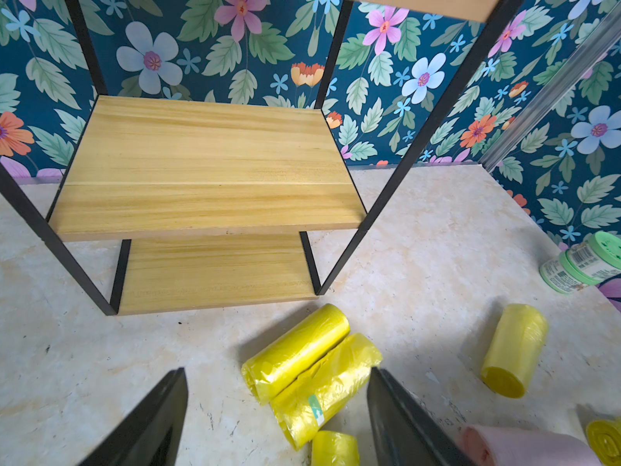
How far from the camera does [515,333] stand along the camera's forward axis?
0.42 meters

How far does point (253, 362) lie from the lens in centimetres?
29.6

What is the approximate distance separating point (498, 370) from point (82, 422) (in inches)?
20.76

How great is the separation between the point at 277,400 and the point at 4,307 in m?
0.36

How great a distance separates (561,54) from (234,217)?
2.599 ft

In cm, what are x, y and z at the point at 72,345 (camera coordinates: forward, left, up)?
(28.5, 29.1, -12.8)

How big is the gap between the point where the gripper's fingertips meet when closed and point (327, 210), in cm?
19.7

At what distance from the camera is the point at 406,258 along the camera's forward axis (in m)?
0.51

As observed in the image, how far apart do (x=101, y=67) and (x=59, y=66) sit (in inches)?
1.99

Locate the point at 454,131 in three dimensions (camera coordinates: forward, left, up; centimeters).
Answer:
(70.1, -35.7, 24.0)

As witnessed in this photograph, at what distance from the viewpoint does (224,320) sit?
0.35 metres

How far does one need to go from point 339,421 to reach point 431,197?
50.0 cm

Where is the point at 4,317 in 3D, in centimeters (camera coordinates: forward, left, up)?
(28.0, 38.0, -9.8)

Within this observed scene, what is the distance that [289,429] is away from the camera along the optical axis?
0.870ft

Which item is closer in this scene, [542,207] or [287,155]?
[287,155]

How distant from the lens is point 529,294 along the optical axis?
21.26 inches

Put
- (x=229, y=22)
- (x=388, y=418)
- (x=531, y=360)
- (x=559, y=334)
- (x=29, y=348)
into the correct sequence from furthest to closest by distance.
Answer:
(x=559, y=334)
(x=531, y=360)
(x=229, y=22)
(x=29, y=348)
(x=388, y=418)

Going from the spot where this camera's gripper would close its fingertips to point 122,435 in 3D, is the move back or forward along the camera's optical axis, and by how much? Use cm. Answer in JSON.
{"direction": "back", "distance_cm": 3.3}

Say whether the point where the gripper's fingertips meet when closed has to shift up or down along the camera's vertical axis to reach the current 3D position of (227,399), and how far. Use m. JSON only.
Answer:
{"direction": "down", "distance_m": 0.136}

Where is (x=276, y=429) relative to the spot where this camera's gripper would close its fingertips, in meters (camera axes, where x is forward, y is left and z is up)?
(0.206, 0.030, -0.164)

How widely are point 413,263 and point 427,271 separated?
2.7 centimetres

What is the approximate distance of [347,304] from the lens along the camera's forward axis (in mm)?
421

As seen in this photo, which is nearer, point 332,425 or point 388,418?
point 388,418

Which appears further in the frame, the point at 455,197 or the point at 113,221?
the point at 455,197

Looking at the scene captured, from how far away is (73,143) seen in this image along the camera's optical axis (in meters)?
0.40

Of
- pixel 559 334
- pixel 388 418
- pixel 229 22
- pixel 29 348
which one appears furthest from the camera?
pixel 559 334

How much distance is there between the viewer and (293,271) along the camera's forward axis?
0.42 meters
